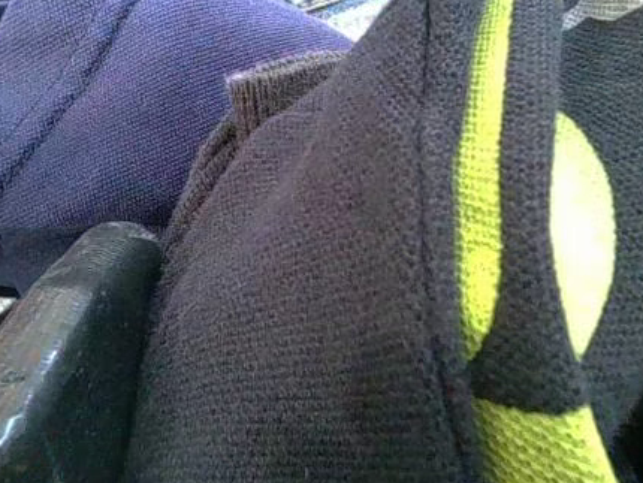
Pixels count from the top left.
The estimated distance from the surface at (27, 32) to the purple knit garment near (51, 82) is 0.01m.
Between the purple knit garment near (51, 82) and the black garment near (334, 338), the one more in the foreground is the black garment.
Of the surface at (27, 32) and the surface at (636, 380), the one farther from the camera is the surface at (27, 32).
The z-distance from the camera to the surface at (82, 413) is 0.07m.
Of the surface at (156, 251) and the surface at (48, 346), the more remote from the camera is the surface at (156, 251).
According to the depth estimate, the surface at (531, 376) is 0.06m from the camera.
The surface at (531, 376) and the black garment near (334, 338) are 0.02m apart.
